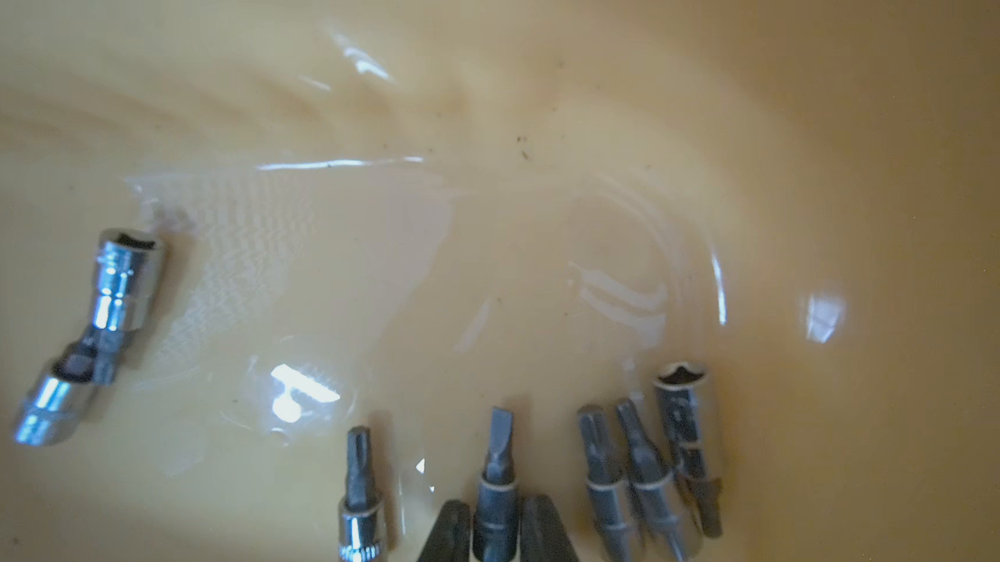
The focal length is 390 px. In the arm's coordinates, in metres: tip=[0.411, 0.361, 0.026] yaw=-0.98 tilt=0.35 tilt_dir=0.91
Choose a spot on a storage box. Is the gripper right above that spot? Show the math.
Storage box: at (426, 75)
Where the gripper would land: (477, 506)
Gap right in the picture ≈ -0.011 m
Gap up in the picture ≈ 0.093 m
Picture right, in the arm's axes = (cos(yaw), sin(yaw)) = (cos(-0.98), sin(-0.98)) = (0.557, -0.830)
Picture up, in the arm's axes = (-sin(yaw), cos(yaw)) = (0.830, 0.557)
Move = gap right × picture right + gap up × picture up = -0.011 × (0.557, -0.830) + 0.093 × (0.830, 0.557) = (0.071, 0.061) m
Target = tip + move = (0.411, 0.361) + (0.071, 0.061) = (0.482, 0.422) m
Length of the move = √(0.071² + 0.061²) = 0.094 m
Lined up (within 0.02 m)? 0.094 ≥ 0.02, so no
